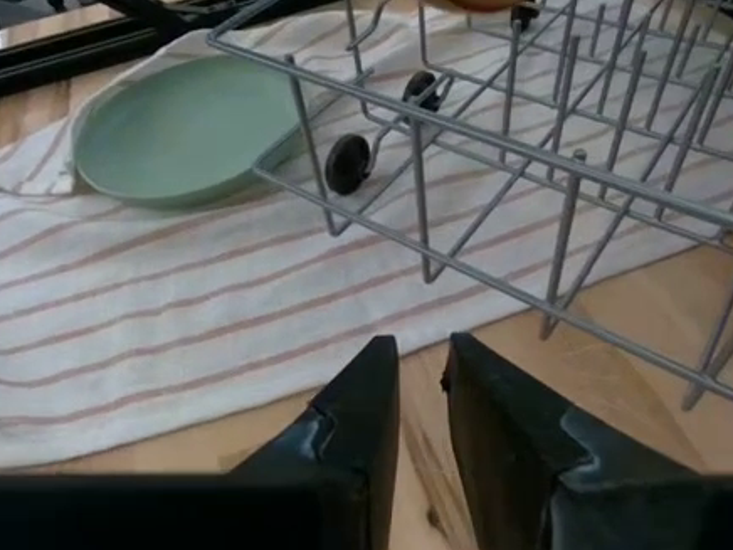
[request] Given 12cm, is pixel (533,518) nearer the camera than that? Yes or no?
[reply] yes
[request] Would you say pixel (379,483) lies more than 10cm from where the camera is? Yes or no?
[reply] no
[request] Say which is more distant from the camera: pixel (258,249) or pixel (281,52).
[reply] pixel (281,52)
[request] Estimate the distance between the camera and pixel (259,360). Round it.
[reply] 33cm
[request] What is the distance between the camera and pixel (659,158)? Round it.
[reply] 39cm
